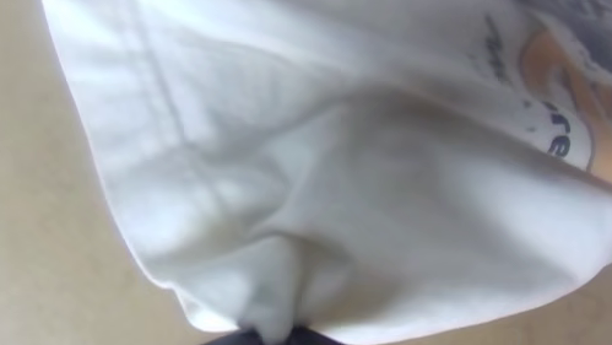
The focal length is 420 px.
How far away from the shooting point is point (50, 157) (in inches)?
4.81

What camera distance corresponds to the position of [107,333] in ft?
0.375

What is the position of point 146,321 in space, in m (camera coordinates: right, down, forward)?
(-0.049, 0.045, 0.118)

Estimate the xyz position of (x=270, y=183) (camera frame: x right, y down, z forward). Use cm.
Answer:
(-1.1, 0.3, 13.0)

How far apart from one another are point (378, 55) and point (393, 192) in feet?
0.161

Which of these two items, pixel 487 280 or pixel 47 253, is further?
pixel 487 280

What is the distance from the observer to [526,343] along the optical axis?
0.490 feet

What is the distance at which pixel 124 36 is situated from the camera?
0.431 ft

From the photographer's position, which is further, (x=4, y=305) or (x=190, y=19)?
(x=190, y=19)

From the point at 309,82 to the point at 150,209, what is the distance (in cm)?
6.6

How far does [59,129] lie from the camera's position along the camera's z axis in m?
0.125

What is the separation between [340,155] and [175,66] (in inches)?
2.42

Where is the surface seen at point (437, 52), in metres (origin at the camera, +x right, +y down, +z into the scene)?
(0.050, -0.046, 0.151)

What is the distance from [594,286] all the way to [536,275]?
2.34 inches

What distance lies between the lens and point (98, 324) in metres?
0.114

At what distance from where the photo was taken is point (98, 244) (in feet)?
0.394

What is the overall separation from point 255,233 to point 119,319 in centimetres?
5.1

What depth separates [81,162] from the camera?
0.409 feet

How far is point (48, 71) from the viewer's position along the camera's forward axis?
5.05 inches

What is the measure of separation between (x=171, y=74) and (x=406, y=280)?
10.1 centimetres
